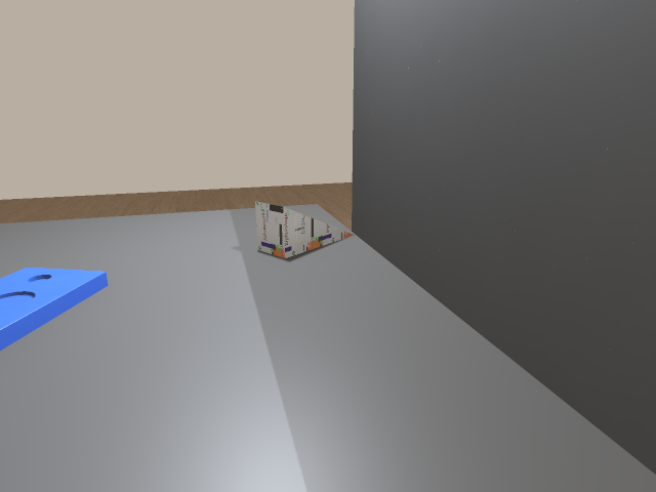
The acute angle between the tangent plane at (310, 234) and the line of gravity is 0 deg.
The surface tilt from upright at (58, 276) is 90 deg.
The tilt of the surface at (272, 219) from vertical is 0 deg.
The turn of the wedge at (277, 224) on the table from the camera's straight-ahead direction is 41 deg.
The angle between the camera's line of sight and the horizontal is 17 deg.
